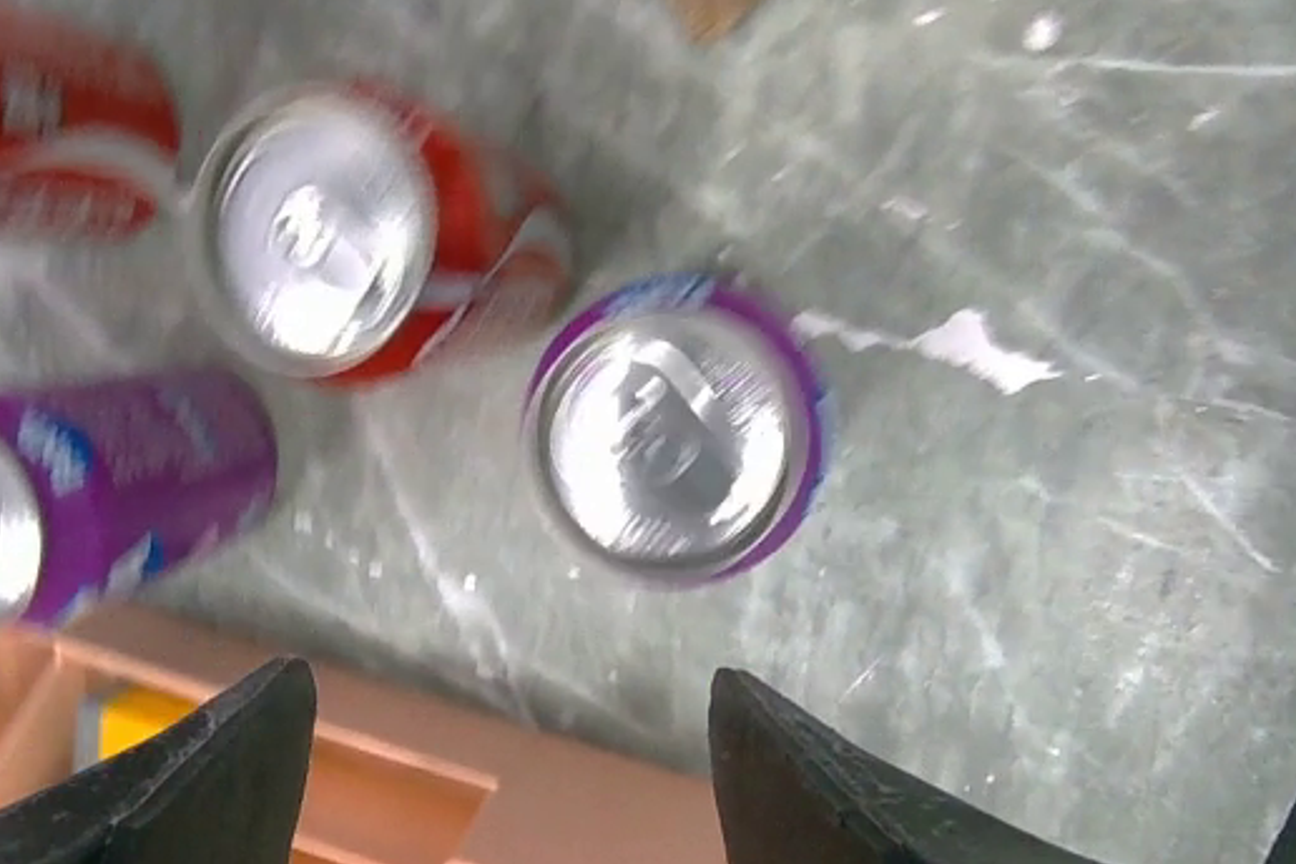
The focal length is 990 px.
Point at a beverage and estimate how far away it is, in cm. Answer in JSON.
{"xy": [365, 239], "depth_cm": 20.0}
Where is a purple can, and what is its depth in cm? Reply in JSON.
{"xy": [31, 503], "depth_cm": 23.8}
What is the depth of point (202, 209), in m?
0.209
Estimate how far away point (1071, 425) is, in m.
0.277
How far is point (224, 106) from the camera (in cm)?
31.7
